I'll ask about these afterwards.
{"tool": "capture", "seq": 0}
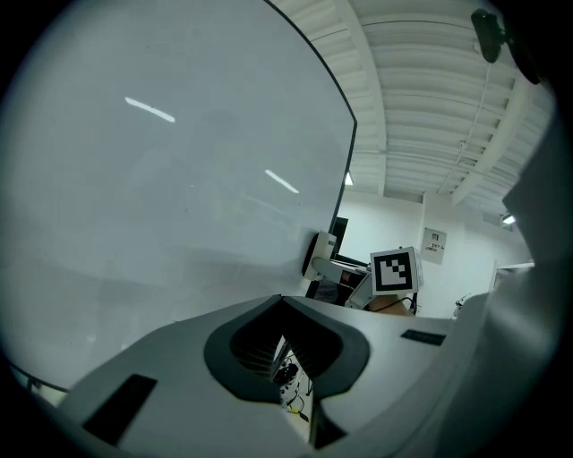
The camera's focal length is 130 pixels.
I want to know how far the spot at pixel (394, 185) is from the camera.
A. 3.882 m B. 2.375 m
B
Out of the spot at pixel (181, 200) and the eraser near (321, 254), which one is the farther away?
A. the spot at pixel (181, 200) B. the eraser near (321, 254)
B
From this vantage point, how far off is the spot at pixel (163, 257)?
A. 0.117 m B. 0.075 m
A
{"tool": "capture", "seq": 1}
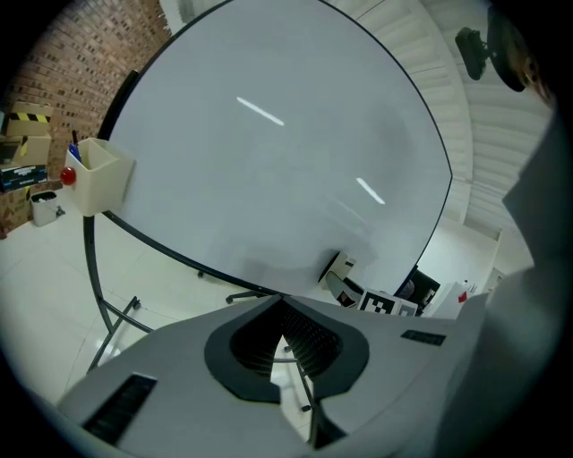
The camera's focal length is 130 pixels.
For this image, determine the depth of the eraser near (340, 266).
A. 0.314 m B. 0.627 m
A
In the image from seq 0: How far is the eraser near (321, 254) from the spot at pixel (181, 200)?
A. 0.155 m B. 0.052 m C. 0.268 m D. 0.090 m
C
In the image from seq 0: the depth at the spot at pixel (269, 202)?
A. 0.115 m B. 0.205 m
B
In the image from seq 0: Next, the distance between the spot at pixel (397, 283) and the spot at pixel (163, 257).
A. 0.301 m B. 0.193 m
A
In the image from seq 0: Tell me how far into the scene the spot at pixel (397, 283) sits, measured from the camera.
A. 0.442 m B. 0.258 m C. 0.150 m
C
